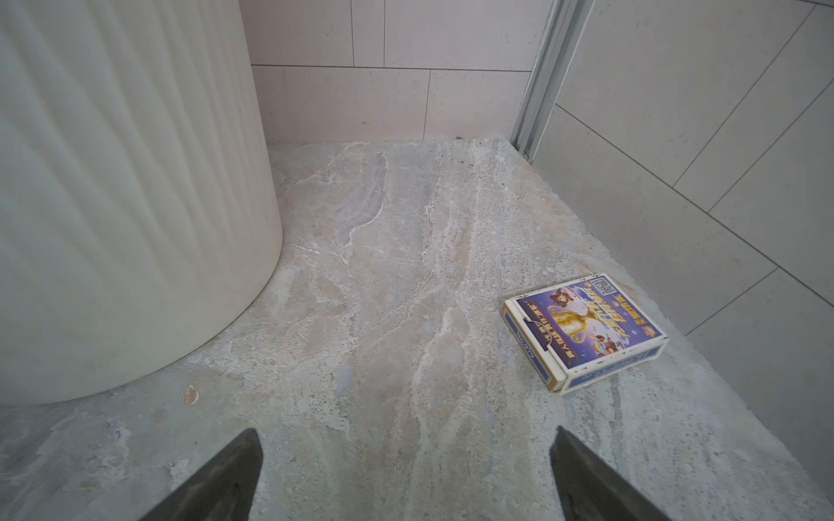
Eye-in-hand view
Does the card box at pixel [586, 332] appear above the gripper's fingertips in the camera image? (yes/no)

yes

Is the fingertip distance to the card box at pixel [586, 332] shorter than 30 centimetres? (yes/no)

yes

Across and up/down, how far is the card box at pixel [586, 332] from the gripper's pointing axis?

right by 12.1 centimetres / down by 3.1 centimetres

